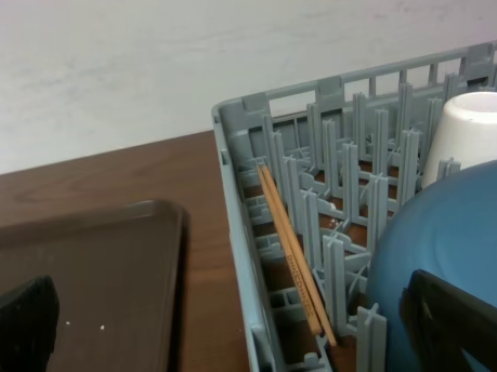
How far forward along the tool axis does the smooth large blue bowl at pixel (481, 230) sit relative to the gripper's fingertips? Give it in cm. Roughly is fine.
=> 7 cm
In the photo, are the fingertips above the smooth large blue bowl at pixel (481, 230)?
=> no
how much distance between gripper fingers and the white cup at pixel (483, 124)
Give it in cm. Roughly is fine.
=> 27 cm
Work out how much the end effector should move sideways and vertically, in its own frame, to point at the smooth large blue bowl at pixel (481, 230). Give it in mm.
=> right by 124 mm / down by 23 mm
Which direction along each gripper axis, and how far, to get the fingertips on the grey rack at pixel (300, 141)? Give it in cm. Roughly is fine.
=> right by 10 cm / down by 8 cm / forward by 38 cm
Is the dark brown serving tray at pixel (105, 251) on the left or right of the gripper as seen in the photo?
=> left
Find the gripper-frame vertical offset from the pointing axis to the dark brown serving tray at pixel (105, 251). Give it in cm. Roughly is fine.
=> down by 17 cm
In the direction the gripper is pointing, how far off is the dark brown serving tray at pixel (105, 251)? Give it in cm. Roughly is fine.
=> 25 cm
